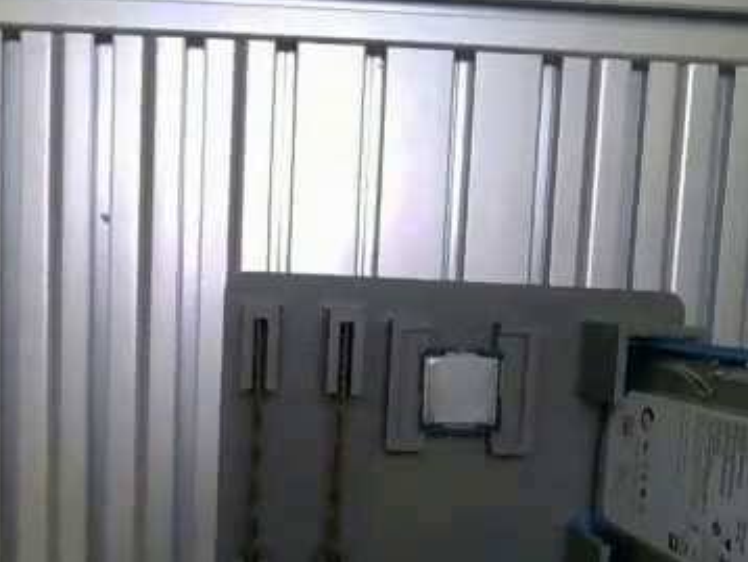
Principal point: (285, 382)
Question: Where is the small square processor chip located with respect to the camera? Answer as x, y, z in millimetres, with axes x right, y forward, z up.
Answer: (75, 357, -3)

